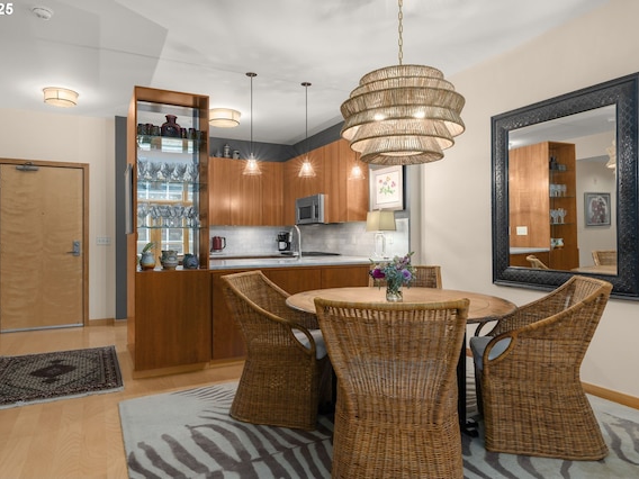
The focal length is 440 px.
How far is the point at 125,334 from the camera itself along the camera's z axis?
5.13 m

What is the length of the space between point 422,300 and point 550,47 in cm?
229

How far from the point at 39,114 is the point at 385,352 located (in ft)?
18.4

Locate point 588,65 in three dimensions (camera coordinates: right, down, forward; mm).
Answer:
(1891, -1220, 3093)

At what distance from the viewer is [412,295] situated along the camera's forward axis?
9.19 ft

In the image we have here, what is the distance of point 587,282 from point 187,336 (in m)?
2.93

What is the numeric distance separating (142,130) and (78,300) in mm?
2985

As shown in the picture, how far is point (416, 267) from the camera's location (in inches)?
136

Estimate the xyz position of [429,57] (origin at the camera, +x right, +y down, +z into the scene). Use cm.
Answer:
(96, -159, 385)

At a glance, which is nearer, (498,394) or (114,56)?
(498,394)

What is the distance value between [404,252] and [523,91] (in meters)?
1.93

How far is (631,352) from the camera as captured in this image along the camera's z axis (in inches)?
114

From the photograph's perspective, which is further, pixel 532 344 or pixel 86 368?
pixel 86 368

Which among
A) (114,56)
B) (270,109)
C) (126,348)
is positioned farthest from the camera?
(270,109)

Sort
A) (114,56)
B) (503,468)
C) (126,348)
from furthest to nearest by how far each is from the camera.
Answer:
1. (126,348)
2. (114,56)
3. (503,468)

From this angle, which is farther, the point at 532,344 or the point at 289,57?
the point at 289,57

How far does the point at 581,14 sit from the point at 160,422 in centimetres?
390

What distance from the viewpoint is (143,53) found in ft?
12.1

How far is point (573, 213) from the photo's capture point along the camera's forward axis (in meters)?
3.24

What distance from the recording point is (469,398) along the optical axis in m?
3.05

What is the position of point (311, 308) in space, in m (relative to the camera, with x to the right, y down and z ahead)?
(-0.04, 0.37, 2.35)

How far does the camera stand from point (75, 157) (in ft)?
18.4

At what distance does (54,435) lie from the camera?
254 cm
